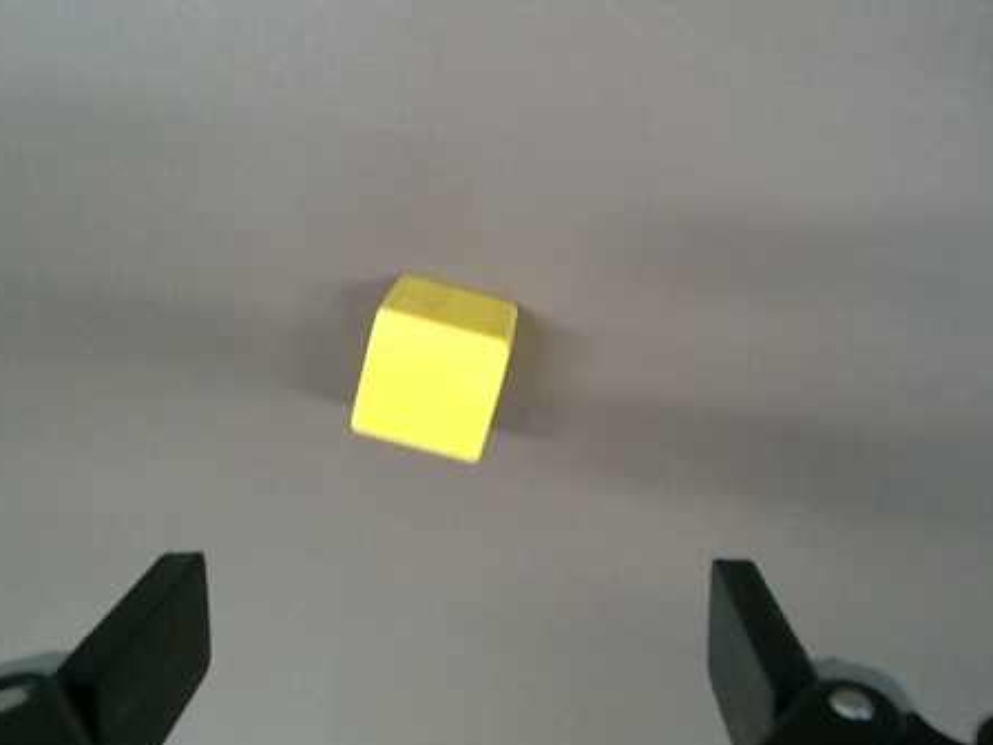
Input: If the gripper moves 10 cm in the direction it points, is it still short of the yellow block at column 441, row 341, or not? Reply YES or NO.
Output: YES
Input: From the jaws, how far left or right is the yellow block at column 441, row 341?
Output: For the yellow block at column 441, row 341: 0.7 in to the left.
